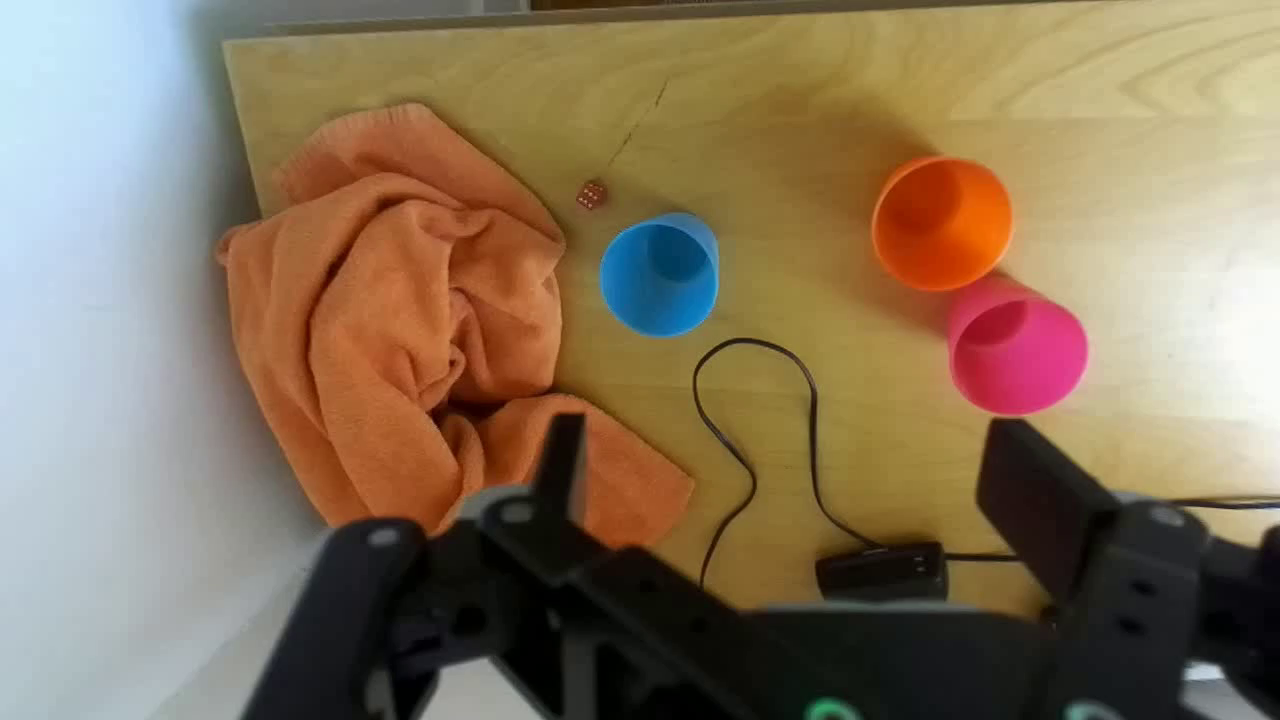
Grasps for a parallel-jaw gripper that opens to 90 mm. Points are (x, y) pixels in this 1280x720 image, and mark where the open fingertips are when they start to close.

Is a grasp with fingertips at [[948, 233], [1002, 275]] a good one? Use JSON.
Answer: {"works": true}

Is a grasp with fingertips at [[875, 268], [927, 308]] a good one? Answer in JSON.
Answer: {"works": false, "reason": "slips"}

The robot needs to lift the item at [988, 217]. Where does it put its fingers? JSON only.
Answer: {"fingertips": [[897, 285], [1015, 186]]}

